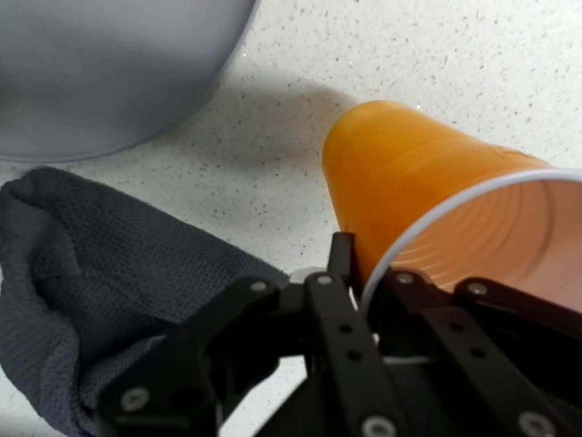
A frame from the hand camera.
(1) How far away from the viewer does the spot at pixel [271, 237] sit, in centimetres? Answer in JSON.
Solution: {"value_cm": 31.7}
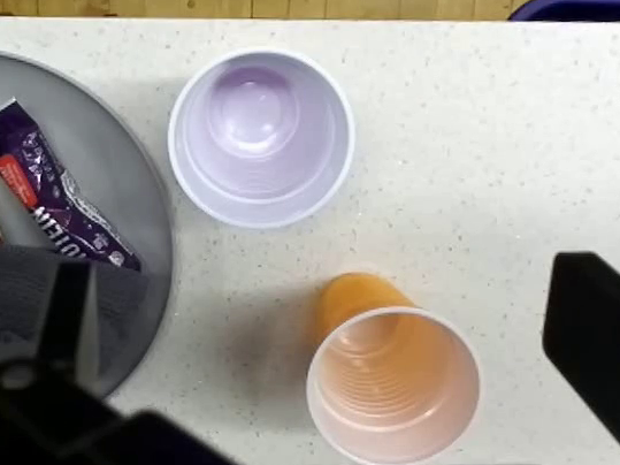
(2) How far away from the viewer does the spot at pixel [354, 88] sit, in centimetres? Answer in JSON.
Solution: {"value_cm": 53.4}
